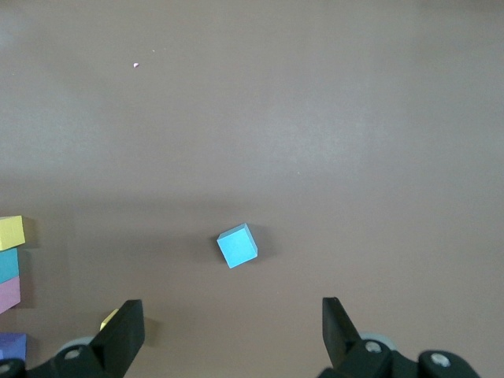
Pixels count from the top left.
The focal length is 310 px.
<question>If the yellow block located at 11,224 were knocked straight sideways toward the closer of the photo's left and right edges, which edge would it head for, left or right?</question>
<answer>left</answer>
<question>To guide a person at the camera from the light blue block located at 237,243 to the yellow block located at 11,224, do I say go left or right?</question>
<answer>left</answer>
